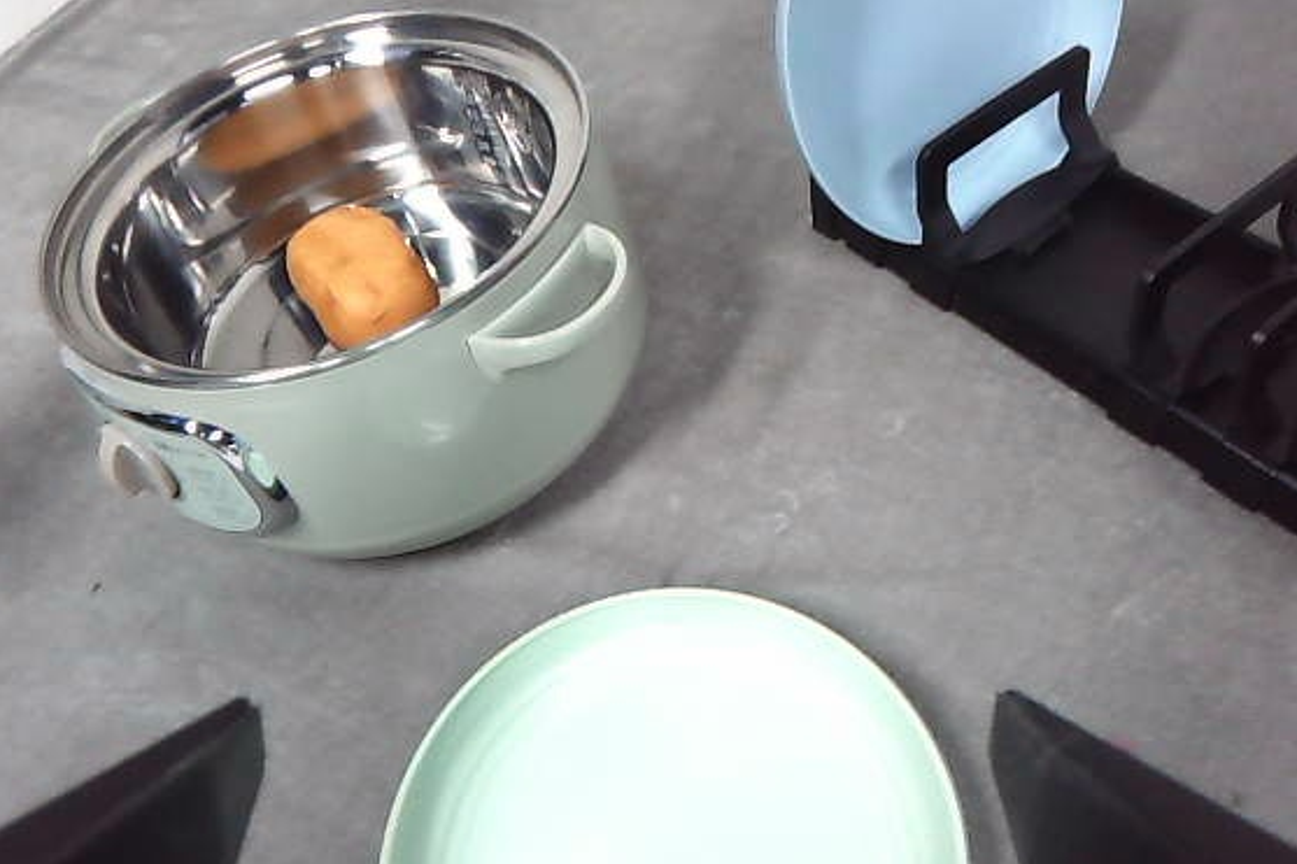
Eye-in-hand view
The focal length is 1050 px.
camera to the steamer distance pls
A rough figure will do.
Its depth is about 415 mm.

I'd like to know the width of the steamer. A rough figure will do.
Roughly 225 mm.

